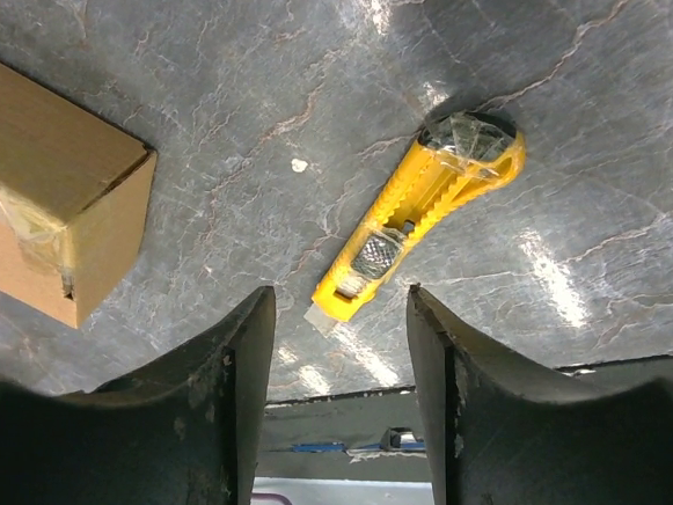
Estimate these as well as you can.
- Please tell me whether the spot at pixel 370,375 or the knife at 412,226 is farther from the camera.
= spot at pixel 370,375
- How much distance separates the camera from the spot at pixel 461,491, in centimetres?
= 8.3
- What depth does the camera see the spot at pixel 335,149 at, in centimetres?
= 16.9
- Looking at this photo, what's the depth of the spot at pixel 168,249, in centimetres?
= 24.8
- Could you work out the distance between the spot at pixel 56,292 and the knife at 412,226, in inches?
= 6.3
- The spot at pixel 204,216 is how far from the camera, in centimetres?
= 21.9
